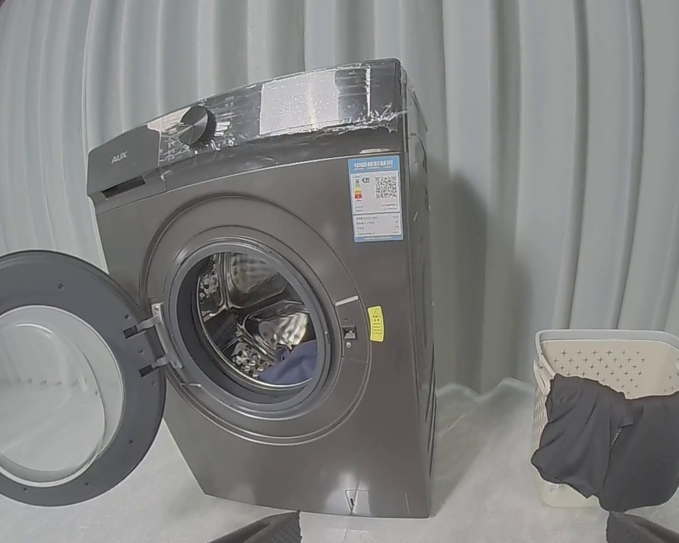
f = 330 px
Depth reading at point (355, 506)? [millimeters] Close to 607 mm.
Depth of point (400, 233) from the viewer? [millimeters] Roughly 447 mm from the viewpoint.
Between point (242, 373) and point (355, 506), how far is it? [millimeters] It comes to 373 mm.
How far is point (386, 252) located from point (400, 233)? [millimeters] It comes to 33 mm.
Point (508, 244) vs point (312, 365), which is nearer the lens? point (312, 365)
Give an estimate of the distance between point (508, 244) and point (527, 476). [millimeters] roughly 670 mm
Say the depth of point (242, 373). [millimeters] Maybe 698 mm.
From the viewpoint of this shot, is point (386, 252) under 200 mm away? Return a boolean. false
